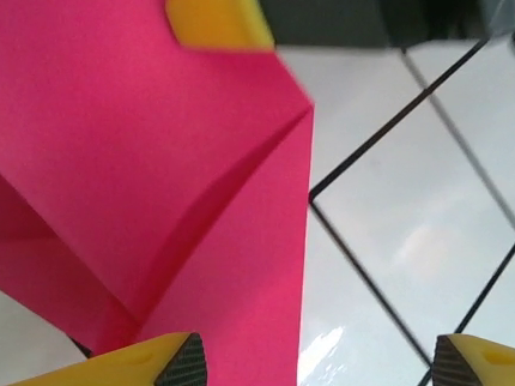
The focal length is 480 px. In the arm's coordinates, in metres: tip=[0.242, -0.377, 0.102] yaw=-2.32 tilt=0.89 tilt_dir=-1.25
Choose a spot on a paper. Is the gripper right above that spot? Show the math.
Paper: at (121, 174)
Where the gripper would land: (210, 342)
Error right in the picture ≈ -0.034 m
Error up in the picture ≈ 0.047 m
Picture right, in the arm's axes = (cos(yaw), sin(yaw)) = (cos(-2.32), sin(-2.32)) = (-0.681, -0.732)
Picture up, in the arm's axes = (-sin(yaw), cos(yaw)) = (0.732, -0.681)
Move = error right × picture right + error up × picture up = -0.034 × (-0.681, -0.732) + 0.047 × (0.732, -0.681) = (0.058, -0.007) m
New position = tip + move = (0.242, -0.377) + (0.058, -0.007) = (0.300, -0.384) m
Distance to move = √(0.058² + (-0.007)²) = 0.058 m
Lined up (within 0.02 m)? 0.058 ≥ 0.02, so no
